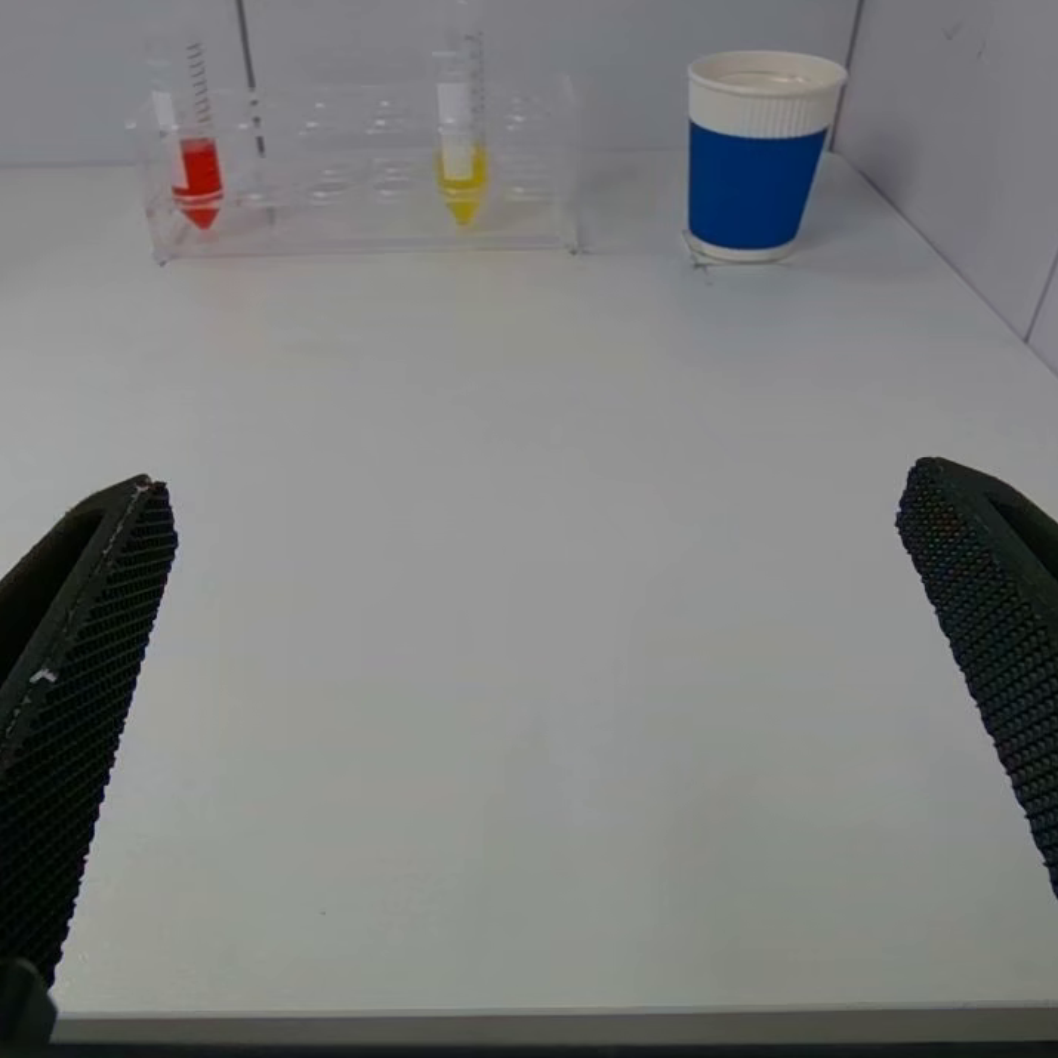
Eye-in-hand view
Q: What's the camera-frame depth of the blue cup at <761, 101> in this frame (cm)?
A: 45.6 cm
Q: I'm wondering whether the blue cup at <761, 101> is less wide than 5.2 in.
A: yep
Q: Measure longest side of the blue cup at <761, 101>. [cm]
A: 10.9 cm
